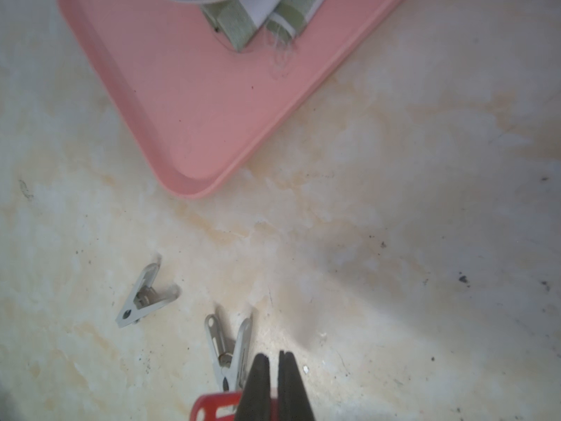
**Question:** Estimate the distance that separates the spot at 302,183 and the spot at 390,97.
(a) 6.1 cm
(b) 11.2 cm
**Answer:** a

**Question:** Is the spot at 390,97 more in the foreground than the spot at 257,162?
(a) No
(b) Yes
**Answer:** b

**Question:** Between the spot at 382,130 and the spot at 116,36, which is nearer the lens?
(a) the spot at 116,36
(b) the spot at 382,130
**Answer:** b

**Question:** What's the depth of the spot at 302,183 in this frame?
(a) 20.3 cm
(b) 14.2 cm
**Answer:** b

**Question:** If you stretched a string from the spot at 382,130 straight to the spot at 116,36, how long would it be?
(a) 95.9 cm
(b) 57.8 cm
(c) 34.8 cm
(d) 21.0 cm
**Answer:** d

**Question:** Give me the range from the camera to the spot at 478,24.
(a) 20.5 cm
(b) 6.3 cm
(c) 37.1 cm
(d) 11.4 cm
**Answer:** d

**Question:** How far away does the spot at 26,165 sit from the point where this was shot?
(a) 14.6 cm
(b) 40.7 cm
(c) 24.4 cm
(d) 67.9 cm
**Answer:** c

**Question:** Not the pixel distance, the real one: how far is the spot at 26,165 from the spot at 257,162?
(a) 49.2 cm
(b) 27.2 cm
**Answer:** b

